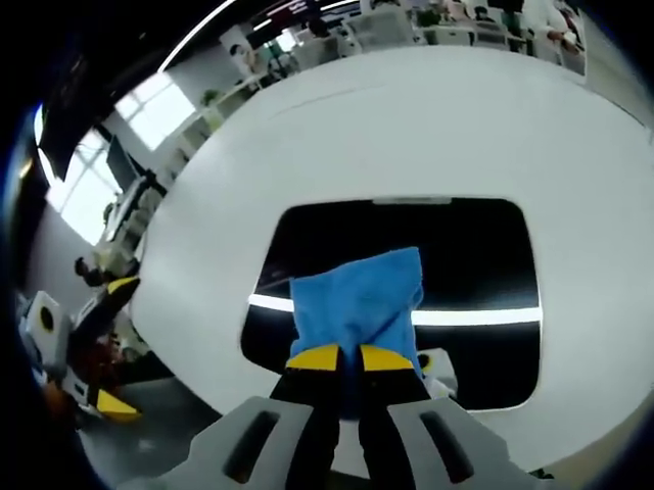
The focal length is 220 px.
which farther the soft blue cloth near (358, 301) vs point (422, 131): point (422, 131)
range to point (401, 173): 20 cm
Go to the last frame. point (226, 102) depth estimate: 269 cm
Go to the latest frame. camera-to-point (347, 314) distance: 11 cm
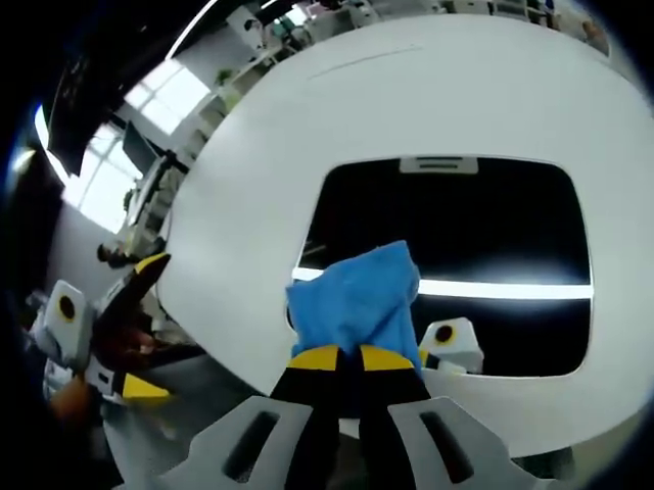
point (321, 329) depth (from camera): 11 cm
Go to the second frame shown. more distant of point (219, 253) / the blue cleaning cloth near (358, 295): point (219, 253)
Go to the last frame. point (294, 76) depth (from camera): 48 cm
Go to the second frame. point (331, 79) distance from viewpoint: 34 cm
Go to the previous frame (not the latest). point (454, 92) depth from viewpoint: 26 cm
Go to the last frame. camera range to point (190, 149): 341 cm
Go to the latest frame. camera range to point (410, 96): 21 cm
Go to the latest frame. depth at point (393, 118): 20 cm
